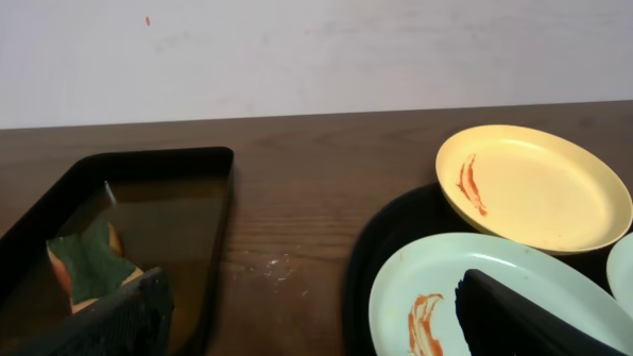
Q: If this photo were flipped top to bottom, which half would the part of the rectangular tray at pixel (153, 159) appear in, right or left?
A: Left
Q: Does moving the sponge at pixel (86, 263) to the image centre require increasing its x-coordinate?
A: Yes
